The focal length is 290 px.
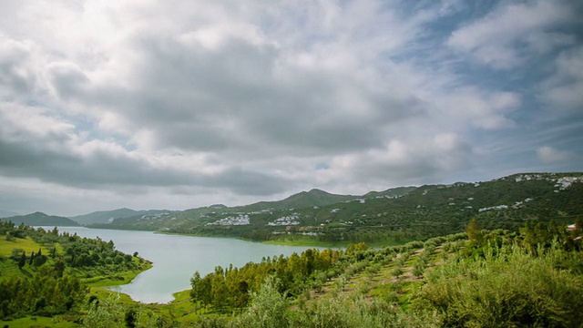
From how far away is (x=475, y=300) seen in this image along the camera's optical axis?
14.8 m

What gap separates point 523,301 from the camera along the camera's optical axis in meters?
13.6

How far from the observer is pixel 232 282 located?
60031 millimetres

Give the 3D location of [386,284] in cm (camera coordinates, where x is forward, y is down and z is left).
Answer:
(3969, 1627, -1283)

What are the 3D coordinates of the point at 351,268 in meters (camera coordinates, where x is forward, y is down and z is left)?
(61.72, 21.86, -12.51)

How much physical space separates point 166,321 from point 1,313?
4952cm

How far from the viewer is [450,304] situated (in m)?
15.9

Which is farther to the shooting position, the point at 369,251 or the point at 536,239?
the point at 369,251

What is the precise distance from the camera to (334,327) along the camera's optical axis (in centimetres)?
1259

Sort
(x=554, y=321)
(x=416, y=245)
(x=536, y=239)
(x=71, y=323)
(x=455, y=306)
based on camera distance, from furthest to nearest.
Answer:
(x=416, y=245), (x=71, y=323), (x=536, y=239), (x=455, y=306), (x=554, y=321)

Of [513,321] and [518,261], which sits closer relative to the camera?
[513,321]

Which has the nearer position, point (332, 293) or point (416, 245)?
point (332, 293)

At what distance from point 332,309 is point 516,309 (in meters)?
8.71

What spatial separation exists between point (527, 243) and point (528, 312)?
26420 mm

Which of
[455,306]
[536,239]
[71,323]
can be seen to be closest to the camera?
[455,306]

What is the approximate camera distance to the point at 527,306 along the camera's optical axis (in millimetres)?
13812

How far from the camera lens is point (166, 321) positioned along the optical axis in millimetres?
38188

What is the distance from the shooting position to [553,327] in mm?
13203

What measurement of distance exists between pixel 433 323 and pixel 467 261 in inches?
901

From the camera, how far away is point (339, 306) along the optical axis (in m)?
14.9

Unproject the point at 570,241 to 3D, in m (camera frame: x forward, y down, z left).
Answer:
(33.78, 8.94, -32.03)

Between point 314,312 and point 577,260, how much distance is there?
1980cm

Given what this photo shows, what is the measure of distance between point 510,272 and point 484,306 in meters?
2.37
